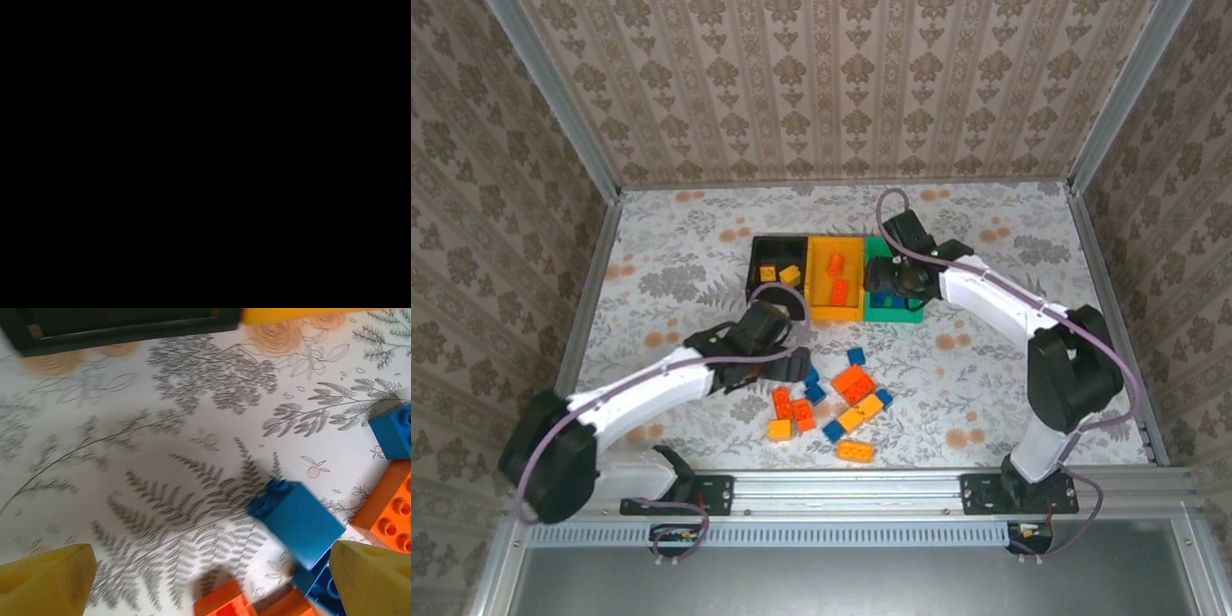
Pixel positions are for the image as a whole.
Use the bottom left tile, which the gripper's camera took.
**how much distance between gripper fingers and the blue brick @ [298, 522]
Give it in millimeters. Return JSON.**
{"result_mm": 63}

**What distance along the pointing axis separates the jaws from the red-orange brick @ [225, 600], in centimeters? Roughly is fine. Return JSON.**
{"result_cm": 2}

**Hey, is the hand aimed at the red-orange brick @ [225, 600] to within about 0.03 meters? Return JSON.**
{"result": false}

